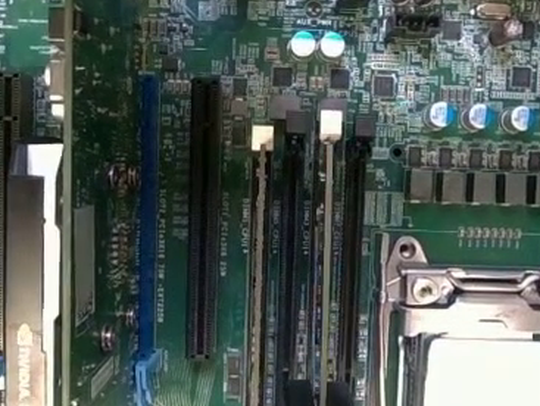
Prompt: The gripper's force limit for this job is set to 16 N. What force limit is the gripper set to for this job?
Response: 16 N

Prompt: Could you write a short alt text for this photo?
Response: Close-up of a green computer motherboard with expansion slots, memory slots and part of a processor socket.

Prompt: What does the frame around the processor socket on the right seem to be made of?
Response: It seems to be made of shiny, silvery metal.

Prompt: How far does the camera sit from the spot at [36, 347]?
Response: 0.122 meters.

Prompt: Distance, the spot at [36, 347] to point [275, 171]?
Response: 0.091 meters.

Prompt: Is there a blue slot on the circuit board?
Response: Yes, a long blue slot runs up the left part of the board.

